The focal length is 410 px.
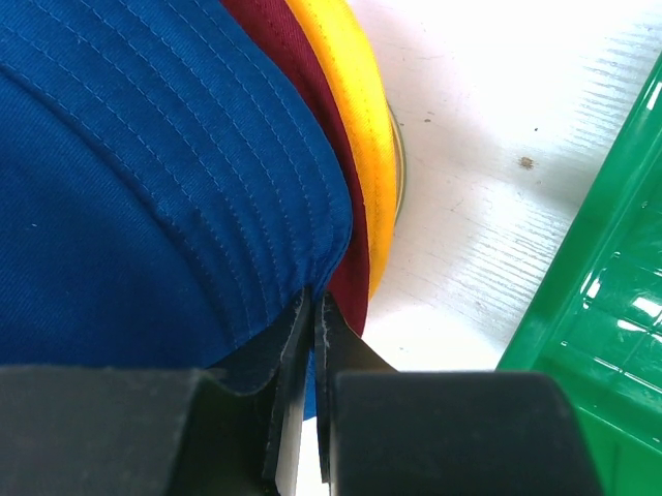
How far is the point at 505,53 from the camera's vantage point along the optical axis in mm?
187

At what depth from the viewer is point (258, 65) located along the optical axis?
131mm

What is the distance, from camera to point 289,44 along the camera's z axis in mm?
138

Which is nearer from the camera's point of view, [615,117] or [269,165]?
[269,165]

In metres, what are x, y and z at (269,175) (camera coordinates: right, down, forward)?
(-0.020, -0.025, 0.131)

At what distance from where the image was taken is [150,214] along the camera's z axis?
0.111 meters

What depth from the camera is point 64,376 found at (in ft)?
0.112

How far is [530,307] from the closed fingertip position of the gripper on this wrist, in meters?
0.083

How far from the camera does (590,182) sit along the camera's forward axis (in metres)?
0.183

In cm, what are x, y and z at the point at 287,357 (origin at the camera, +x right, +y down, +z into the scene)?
(-0.9, 2.2, 8.6)

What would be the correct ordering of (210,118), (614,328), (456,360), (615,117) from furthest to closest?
(456,360) > (614,328) > (615,117) > (210,118)

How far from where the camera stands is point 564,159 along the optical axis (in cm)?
18.6

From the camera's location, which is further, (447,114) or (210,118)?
(447,114)

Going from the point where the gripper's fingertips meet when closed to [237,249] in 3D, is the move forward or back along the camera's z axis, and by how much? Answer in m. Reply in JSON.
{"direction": "back", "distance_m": 0.025}

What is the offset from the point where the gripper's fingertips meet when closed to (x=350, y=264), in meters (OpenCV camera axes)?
(0.013, -0.013, 0.006)

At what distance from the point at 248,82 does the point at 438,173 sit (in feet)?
0.419

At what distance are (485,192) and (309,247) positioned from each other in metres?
0.116

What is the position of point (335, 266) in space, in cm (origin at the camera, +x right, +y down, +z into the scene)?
(0.2, 0.4, 14.7)

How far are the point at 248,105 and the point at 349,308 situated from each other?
0.277 ft

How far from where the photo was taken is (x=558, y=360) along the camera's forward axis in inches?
8.32

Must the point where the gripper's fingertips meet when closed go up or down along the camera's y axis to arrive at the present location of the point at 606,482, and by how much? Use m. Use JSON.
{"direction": "down", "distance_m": 0.086}

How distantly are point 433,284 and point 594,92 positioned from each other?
0.125m

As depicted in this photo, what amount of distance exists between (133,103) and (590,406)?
245 millimetres

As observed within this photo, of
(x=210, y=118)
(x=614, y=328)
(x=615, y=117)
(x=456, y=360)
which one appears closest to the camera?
(x=210, y=118)

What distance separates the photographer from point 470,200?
21.7 centimetres

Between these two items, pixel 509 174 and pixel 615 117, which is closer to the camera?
pixel 615 117

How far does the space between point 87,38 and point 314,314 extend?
0.097m
